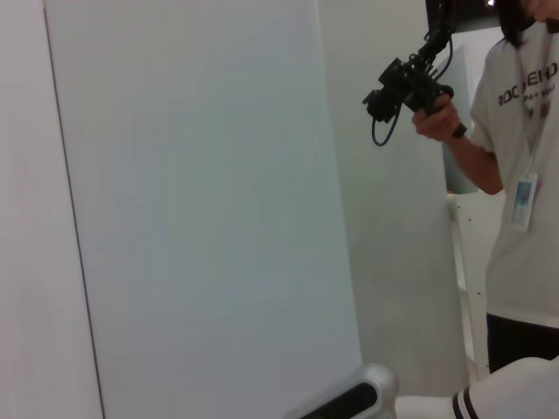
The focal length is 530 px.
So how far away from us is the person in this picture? 99.3cm.
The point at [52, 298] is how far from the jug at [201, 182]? I don't see the jug anywhere in the frame.
